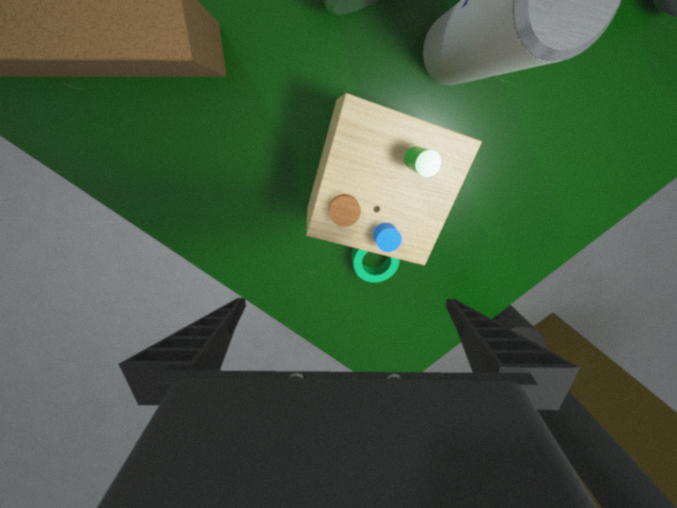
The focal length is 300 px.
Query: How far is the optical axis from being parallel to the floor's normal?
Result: 25 degrees
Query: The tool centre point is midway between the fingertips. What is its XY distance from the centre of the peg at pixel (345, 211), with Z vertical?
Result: 1 inch
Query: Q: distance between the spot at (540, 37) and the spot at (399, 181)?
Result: 4 inches
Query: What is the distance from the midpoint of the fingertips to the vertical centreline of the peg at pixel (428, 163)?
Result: 3 inches
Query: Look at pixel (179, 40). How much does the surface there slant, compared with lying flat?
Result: 0 degrees
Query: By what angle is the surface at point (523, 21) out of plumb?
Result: 45 degrees
